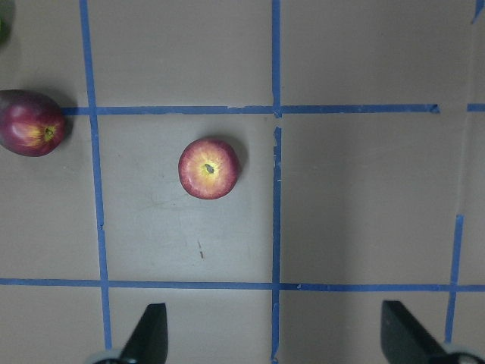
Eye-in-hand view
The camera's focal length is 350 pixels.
1. Looking down the gripper's axis, how far ahead of the tips is the red apple at pixel (32, 123)?
27.4 cm
2. Quick one: lateral offset from the jaws to the red apple at pixel (32, 123)?
26.8 cm to the left
